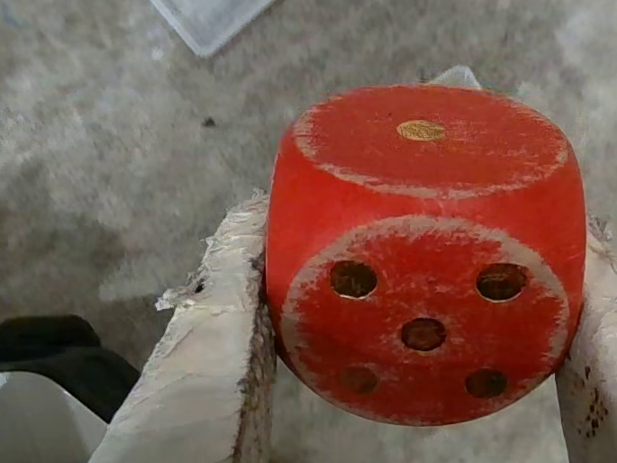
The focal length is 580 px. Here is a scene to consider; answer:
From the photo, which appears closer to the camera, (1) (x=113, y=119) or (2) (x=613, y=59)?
(2) (x=613, y=59)

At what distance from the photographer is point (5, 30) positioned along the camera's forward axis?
648 millimetres

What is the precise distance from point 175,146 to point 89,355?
10.62 inches

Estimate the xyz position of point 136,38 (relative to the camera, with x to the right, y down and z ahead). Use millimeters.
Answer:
(-177, -200, 626)

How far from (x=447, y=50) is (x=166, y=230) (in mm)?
342

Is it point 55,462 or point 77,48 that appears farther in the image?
point 77,48

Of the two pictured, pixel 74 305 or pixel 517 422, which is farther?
pixel 74 305

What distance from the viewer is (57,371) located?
0.379 meters

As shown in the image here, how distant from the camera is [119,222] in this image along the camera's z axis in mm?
629

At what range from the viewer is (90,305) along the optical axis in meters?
0.633

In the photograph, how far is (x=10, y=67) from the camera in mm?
646

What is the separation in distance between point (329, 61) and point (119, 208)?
267 mm

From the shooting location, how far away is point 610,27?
22.00 inches

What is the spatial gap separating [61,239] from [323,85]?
0.320 metres

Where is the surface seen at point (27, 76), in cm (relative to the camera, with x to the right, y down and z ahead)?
(-29.5, -16.3, 64.4)

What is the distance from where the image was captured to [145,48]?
625 millimetres

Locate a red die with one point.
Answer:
(425, 282)

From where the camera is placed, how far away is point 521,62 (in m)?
0.570
